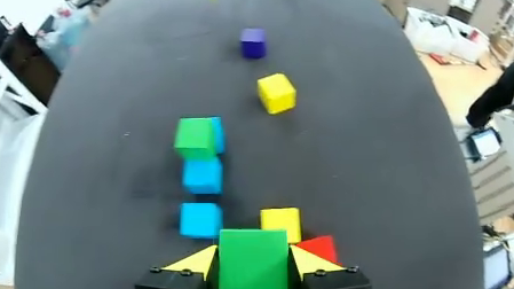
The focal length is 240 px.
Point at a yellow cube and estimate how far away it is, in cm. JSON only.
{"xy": [279, 221], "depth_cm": 20.2}
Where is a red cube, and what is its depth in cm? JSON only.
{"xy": [319, 248], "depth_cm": 19.0}
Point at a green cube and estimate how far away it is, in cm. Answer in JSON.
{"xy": [254, 268], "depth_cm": 9.8}
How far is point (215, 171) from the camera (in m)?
0.232
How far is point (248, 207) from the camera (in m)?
0.240
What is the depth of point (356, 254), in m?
0.211
